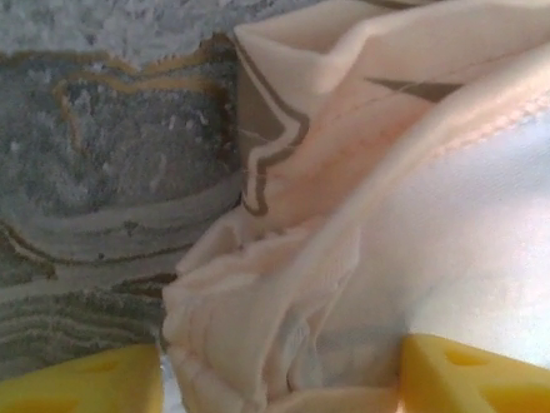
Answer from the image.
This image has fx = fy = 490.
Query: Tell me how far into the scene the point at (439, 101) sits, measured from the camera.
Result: Approx. 8.1 cm
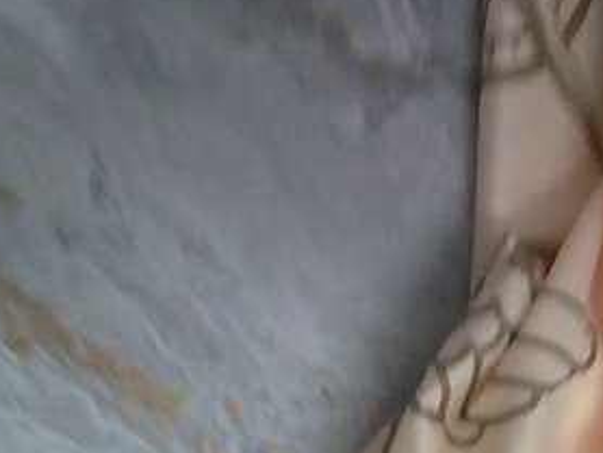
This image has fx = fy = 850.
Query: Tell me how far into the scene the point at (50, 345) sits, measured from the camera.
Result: Approx. 15.4 cm
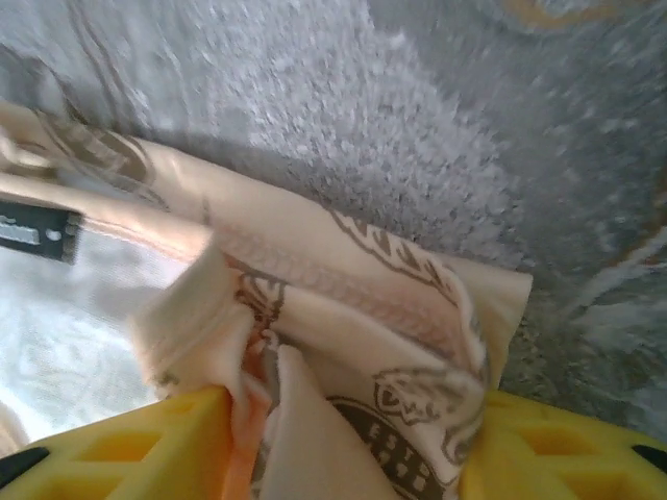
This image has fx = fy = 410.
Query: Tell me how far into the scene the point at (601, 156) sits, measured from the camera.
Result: Approx. 6.7 cm
